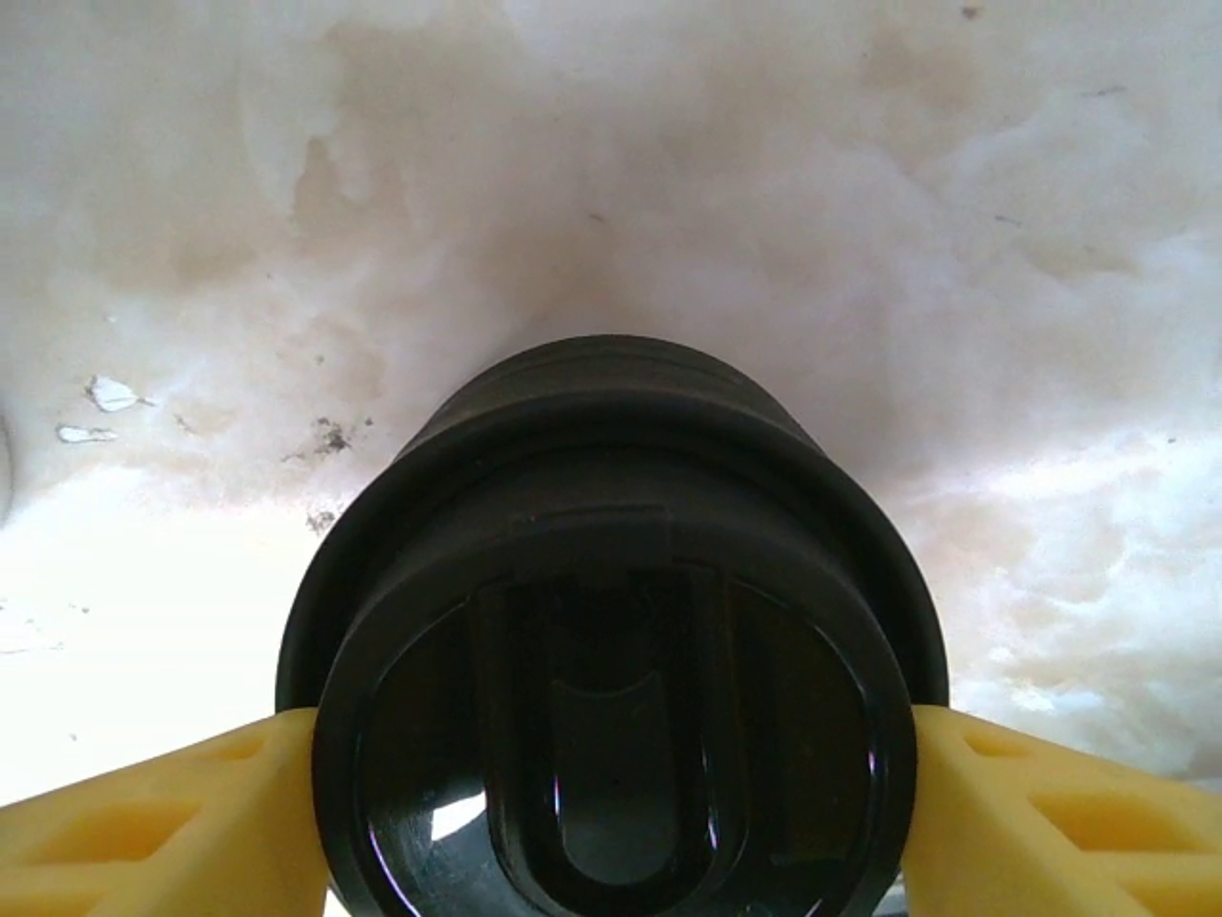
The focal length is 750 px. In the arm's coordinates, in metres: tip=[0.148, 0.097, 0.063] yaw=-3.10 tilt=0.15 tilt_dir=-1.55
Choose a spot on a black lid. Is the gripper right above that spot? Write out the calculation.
Black lid: pixel (613, 625)
Where the gripper would land: (616, 750)
Error right in the image ≈ -0.001 m
Error up in the image ≈ 0.022 m
Image right, in the arm's axes = (cos(yaw), sin(yaw)) = (cos(-3.10), sin(-3.10)) = (-0.999, -0.042)
Image up, in the arm's axes = (-sin(yaw), cos(yaw)) = (0.042, -0.999)
Move = error right × image right + error up × image up = -0.001 × (-0.999, -0.042) + 0.022 × (0.042, -0.999) = (0.002, -0.022) m
Target = tip + move = (0.148, 0.097) + (0.002, -0.022) = (0.150, 0.075) m
Distance to move = √(0.002² + (-0.022)²) = 0.022 m
Lined up (within 0.02 m)? 0.022 ≥ 0.02, so no
